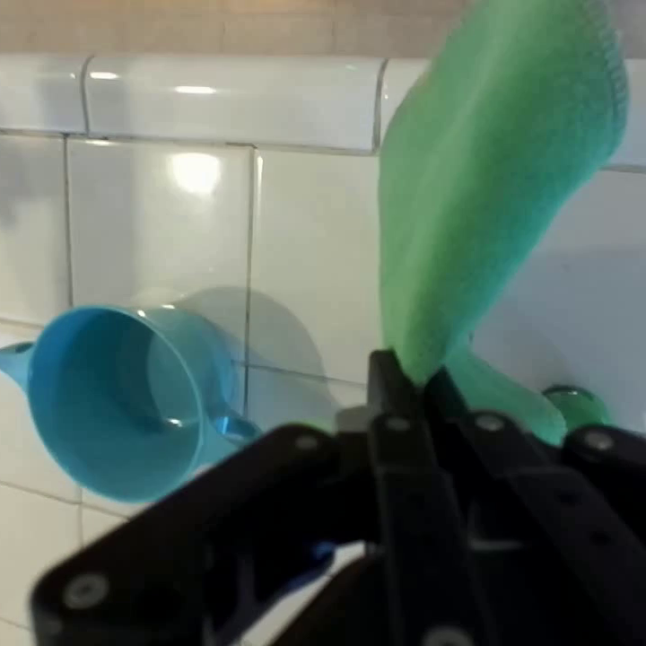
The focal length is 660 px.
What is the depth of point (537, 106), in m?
0.13
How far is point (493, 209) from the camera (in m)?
0.14
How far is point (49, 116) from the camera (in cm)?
35.8
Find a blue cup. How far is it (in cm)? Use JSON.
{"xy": [122, 405], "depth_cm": 36.6}
